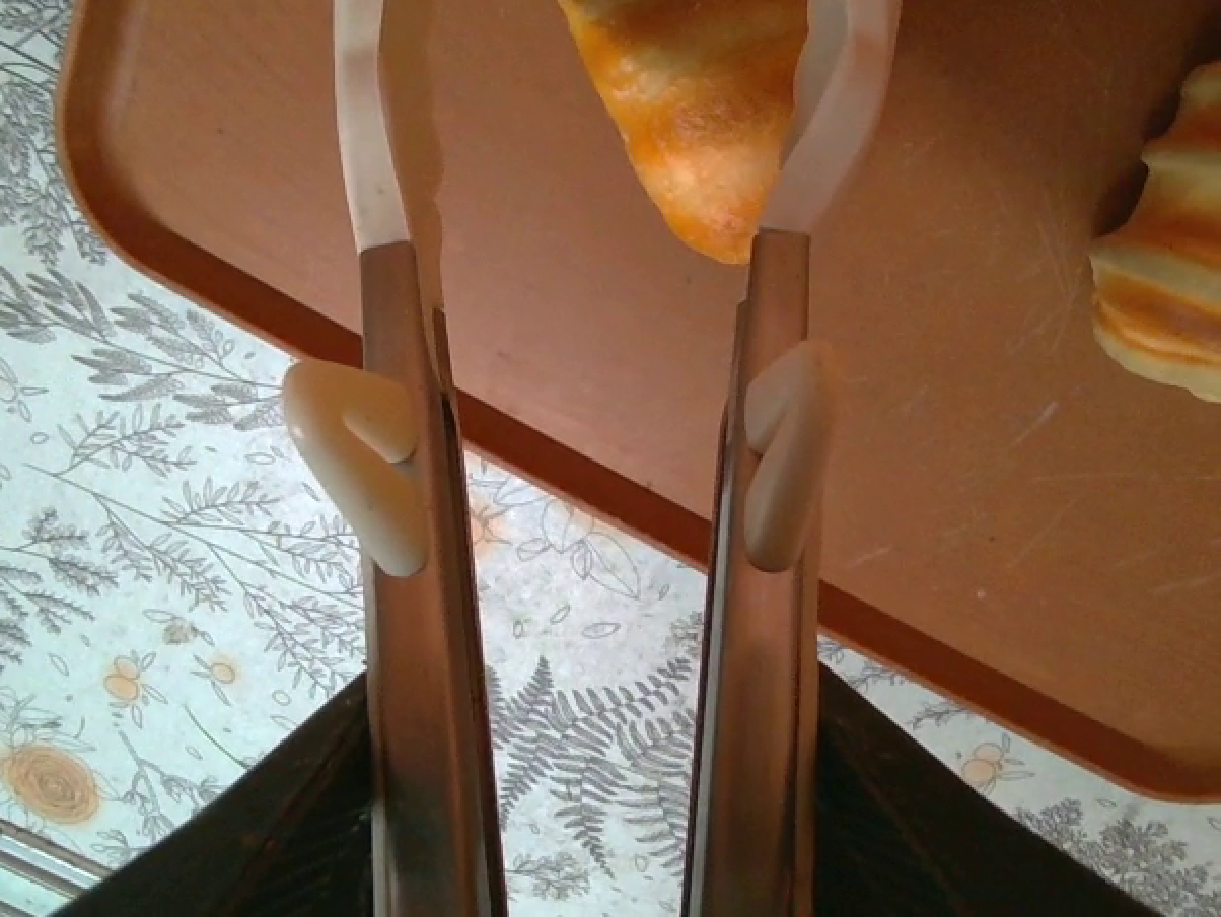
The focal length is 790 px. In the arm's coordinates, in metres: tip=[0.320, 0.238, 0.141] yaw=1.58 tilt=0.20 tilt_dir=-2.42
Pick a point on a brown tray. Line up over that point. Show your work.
Brown tray: at (1059, 512)
Going straight down, the gripper lands at: (647, 409)
Gap right in the picture ≈ 0.111 m
Gap up in the picture ≈ -0.027 m
Picture right, in the arm's axes = (cos(yaw), sin(yaw)) = (cos(1.58), sin(1.58)) = (-0.009, 1.000)
Picture up, in the arm's axes = (-sin(yaw), cos(yaw)) = (-1.000, -0.009)
Move = gap right × picture right + gap up × picture up = 0.111 × (-0.009, 1.000) + (-0.027) × (-1.000, -0.009) = (0.026, 0.111) m
Target = tip + move = (0.320, 0.238) + (0.026, 0.111) = (0.346, 0.349) m
Distance to move = √(0.026² + 0.111²) = 0.114 m
Lined up before moving (within 0.02 m)? 0.114 ≥ 0.02, so no
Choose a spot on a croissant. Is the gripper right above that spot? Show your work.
Croissant: at (694, 67)
Going straight down, the gripper lands at: (647, 409)
Gap right in the picture ≈ 0.011 m
Gap up in the picture ≈ 0.077 m
Picture right, in the arm's axes = (cos(yaw), sin(yaw)) = (cos(1.58), sin(1.58)) = (-0.009, 1.000)
Picture up, in the arm's axes = (-sin(yaw), cos(yaw)) = (-1.000, -0.009)
Move = gap right × picture right + gap up × picture up = 0.011 × (-0.009, 1.000) + 0.077 × (-1.000, -0.009) = (-0.077, 0.010) m
Target = tip + move = (0.320, 0.238) + (-0.077, 0.010) = (0.243, 0.248) m
Distance to move = √((-0.077)² + 0.010²) = 0.078 m
Lined up (within 0.02 m)? 0.078 ≥ 0.02, so no
